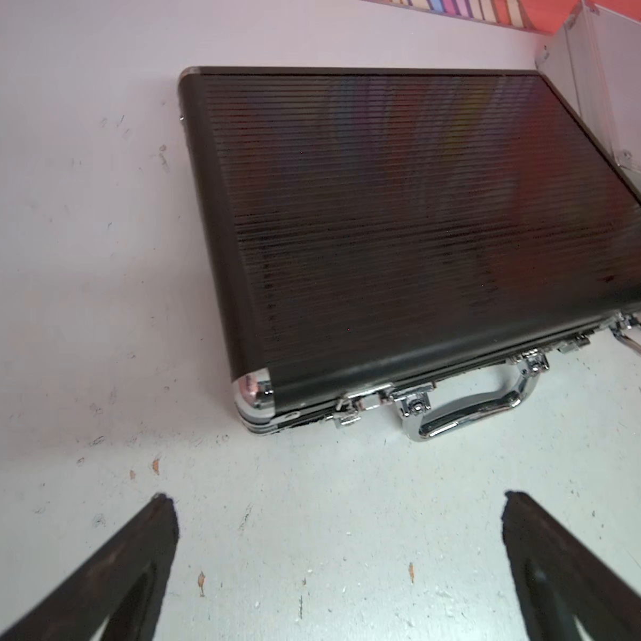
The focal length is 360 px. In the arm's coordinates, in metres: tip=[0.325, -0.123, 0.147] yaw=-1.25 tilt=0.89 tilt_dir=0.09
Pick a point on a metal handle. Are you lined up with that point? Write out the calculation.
Metal handle: pixel (473, 404)
Where the gripper would land, going straight down: (275, 493)
Offset right in the image ≈ 0.138 m
Offset up in the image ≈ 0.053 m
Image right, in the arm's axes = (cos(yaw), sin(yaw)) = (cos(-1.25), sin(-1.25)) = (0.315, -0.949)
Image up, in the arm's axes = (-sin(yaw), cos(yaw)) = (0.949, 0.315)
Move = offset right · image right + offset up · image up = 0.138 · (0.315, -0.949) + 0.053 · (0.949, 0.315) = (0.094, -0.114) m
Target = tip + move = (0.325, -0.123) + (0.094, -0.114) = (0.419, -0.237) m
Distance to move = √(0.094² + (-0.114)²) = 0.148 m
Lined up (within 0.02 m)? 0.148 ≥ 0.02, so no
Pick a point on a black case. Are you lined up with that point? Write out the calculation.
Black case: pixel (430, 230)
Where the gripper would land, going straight down: (275, 493)
Offset right in the image ≈ 0.075 m
Offset up in the image ≈ 0.135 m
Image right, in the arm's axes = (cos(yaw), sin(yaw)) = (cos(-1.25), sin(-1.25)) = (0.315, -0.949)
Image up, in the arm's axes = (-sin(yaw), cos(yaw)) = (0.949, 0.315)
Move = offset right · image right + offset up · image up = 0.075 · (0.315, -0.949) + 0.135 · (0.949, 0.315) = (0.152, -0.029) m
Target = tip + move = (0.325, -0.123) + (0.152, -0.029) = (0.477, -0.152) m
Distance to move = √(0.152² + (-0.029)²) = 0.155 m
Lined up (within 0.02 m)? 0.155 ≥ 0.02, so no
